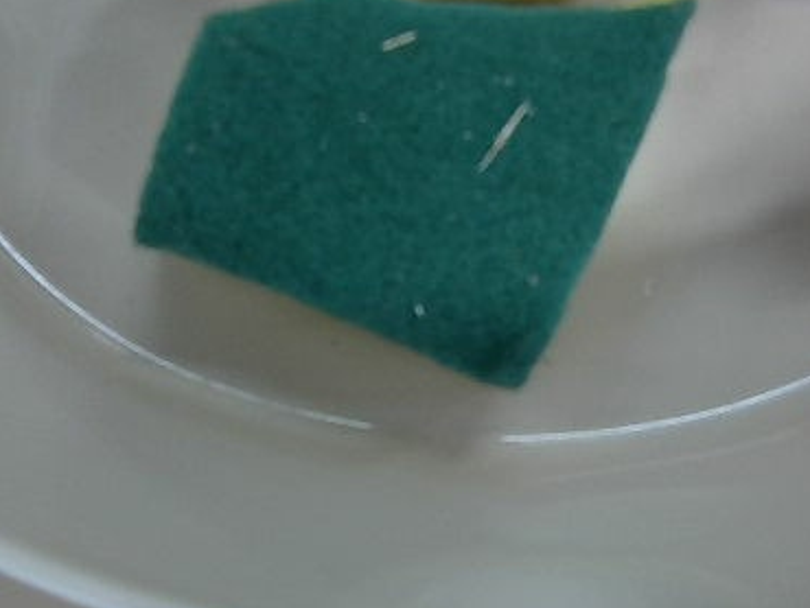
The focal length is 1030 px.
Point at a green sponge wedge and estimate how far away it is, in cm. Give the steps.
Location: (412, 169)
Endpoints: (200, 33), (614, 200)
Apparent span = √((614 - 200)² + (200 - 33)²) = 446 px
Physical span ≈ 6.7 cm
Depth = focal length × physical span / apparent span = 1030 × 6.7 / 446 = 15.5 cm
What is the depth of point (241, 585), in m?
0.13
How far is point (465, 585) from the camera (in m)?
0.14
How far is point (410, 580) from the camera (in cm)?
14.1
